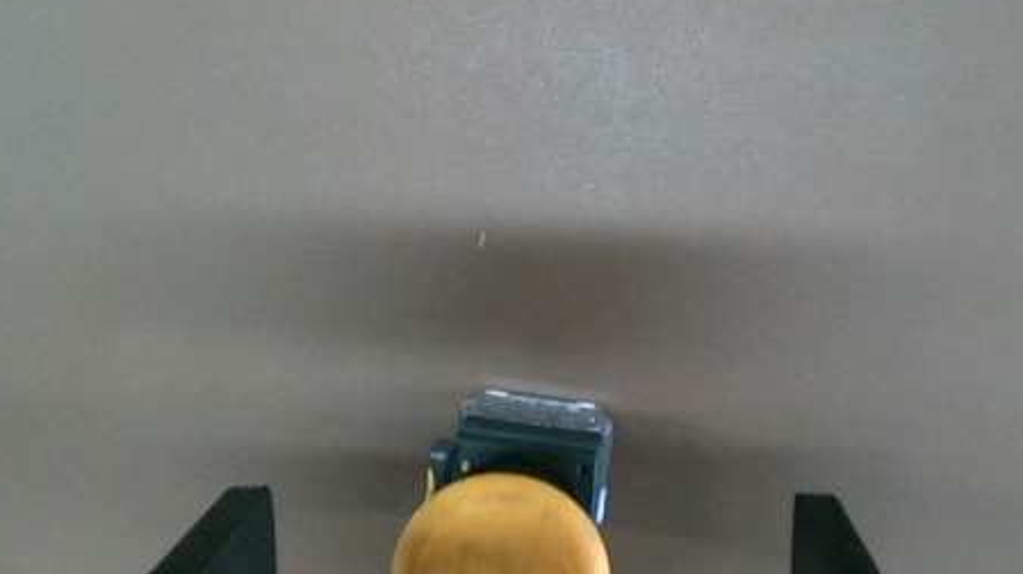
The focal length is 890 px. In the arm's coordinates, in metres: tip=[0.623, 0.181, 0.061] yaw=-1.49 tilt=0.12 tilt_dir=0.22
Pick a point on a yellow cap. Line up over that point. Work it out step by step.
Yellow cap: pixel (500, 566)
Spot straight below the gripper: (542, 515)
Gap right in the picture ~ -0.006 m
Gap up in the picture ~ -0.003 m
Picture right, in the arm's axes = (cos(yaw), sin(yaw)) = (cos(-1.49), sin(-1.49)) = (0.081, -0.997)
Picture up, in the arm's axes = (-sin(yaw), cos(yaw)) = (0.997, 0.081)
Move = gap right * picture right + gap up * picture up = -0.006 * (0.081, -0.997) + (-0.003) * (0.997, 0.081) = (-0.003, 0.006) m
New position = tip + move = (0.623, 0.181) + (-0.003, 0.006) = (0.620, 0.187) m
Distance to move = sqrt((-0.003)**2 + 0.006**2) = 0.007 m
Lined up to begin with (within 0.02 m)? 0.007 < 0.02, so yes
